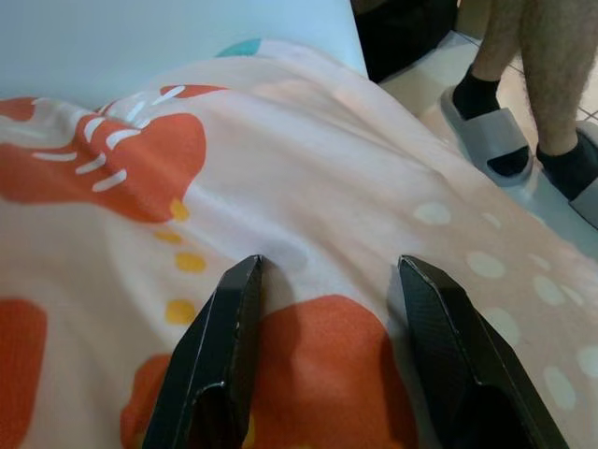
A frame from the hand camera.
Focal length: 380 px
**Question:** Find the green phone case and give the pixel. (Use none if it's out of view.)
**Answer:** none

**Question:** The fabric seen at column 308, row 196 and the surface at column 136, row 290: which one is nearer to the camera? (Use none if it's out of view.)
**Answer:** surface at column 136, row 290

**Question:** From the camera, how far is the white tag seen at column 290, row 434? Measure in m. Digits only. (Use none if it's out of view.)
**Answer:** none

